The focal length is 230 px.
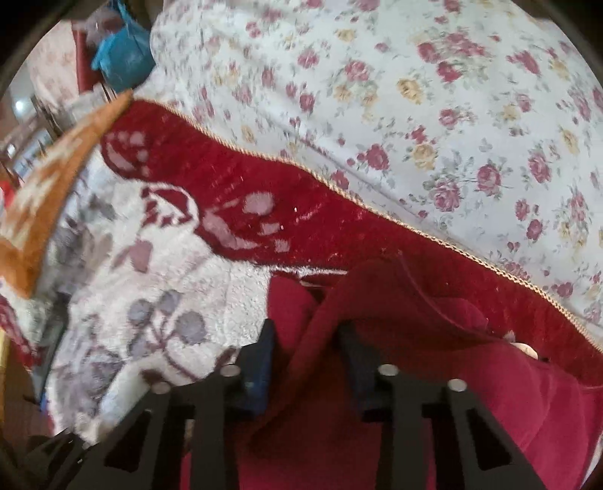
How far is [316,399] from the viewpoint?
103 millimetres

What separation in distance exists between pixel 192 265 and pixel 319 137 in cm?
17.8

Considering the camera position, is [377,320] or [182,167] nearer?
[377,320]

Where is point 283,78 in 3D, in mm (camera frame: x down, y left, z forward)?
(-215, 22, 199)

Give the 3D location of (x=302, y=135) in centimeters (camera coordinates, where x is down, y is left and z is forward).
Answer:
(-14.3, 0.1, 22.4)

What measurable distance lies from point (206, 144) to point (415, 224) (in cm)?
29.1

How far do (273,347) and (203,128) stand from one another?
33.8cm

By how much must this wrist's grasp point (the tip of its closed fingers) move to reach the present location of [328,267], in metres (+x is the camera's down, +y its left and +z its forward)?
(-0.037, -0.019, 0.052)

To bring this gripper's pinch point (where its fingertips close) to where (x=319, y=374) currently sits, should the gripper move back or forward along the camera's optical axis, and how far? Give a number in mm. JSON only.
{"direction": "back", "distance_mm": 22}

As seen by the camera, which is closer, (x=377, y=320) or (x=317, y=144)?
(x=377, y=320)

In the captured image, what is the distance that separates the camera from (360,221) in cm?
21.7

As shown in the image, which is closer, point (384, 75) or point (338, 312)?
point (338, 312)

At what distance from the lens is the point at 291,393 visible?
0.10 meters

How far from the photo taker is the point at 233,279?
173 mm

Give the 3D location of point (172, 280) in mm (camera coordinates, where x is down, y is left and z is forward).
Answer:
(10, 105, 165)

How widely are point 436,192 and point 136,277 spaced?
0.29 metres

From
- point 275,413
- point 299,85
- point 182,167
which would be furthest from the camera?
point 182,167

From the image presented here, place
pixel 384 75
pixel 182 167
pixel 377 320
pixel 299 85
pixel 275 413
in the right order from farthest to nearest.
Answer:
pixel 182 167 > pixel 299 85 > pixel 384 75 > pixel 377 320 > pixel 275 413

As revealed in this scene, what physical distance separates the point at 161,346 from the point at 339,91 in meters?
0.28

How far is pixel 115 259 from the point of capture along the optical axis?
8.20 inches

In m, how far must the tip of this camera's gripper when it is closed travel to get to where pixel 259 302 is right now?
0.05

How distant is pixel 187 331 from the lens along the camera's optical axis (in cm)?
14.6

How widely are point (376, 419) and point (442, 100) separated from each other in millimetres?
233

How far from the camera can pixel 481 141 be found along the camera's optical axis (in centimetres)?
13.3

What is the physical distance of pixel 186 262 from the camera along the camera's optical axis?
17.2cm

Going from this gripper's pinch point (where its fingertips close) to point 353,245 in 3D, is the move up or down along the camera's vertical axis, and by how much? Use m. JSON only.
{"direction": "up", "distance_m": 0.056}

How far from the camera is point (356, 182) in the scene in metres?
0.23
